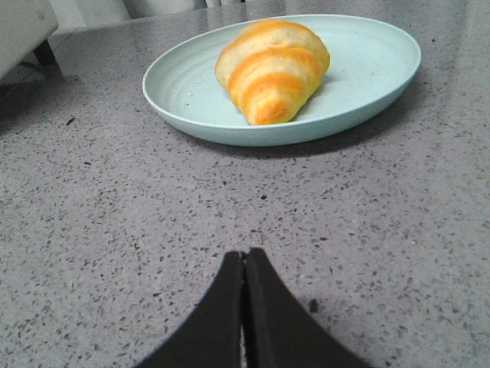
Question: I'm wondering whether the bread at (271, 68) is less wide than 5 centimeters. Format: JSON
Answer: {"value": false}

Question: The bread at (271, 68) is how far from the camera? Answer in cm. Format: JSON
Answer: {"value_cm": 24.3}

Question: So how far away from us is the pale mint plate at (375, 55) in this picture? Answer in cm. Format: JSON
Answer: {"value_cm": 30.4}

